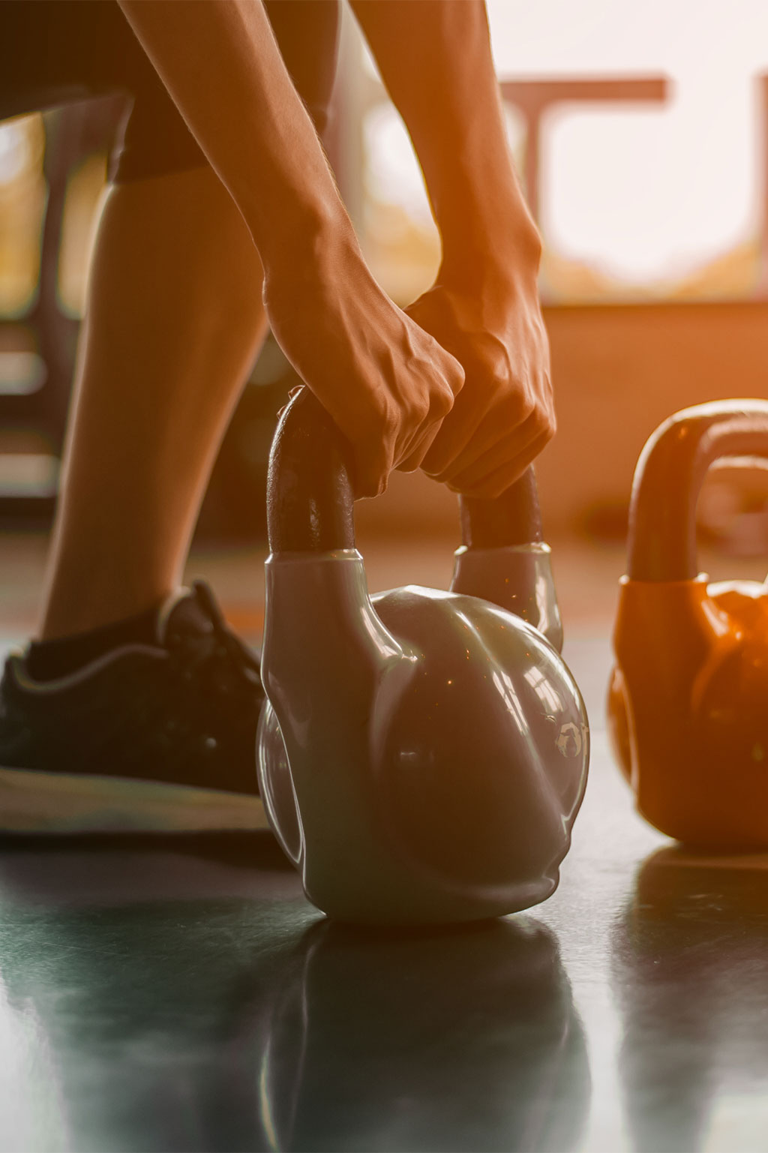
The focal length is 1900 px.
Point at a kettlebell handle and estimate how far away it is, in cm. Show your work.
Position in the image: (331, 493)
Opposite edges: (269, 472), (541, 528)
Size in the image = sqrt((541 - 269)^2 + (528 - 472)^2) = 278 px
Real size ≈ 13.2 cm
Distance from the camera = focal length * real size / size in the image = 1900 * 13.2 / 278 = 90.2 cm
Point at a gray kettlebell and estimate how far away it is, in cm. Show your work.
Position in the image: (414, 707)
Opposite edges: (308, 393), (469, 919)
Size in the image = sqrt((469 - 308)^2 + (919 - 393)^2) = 550 px
Real size ≈ 26.5 cm
Distance from the camera = focal length * real size / size in the image = 1900 * 26.5 / 550 = 91.5 cm
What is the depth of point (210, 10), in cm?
90.0
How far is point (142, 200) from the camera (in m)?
1.231
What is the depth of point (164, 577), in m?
1.208
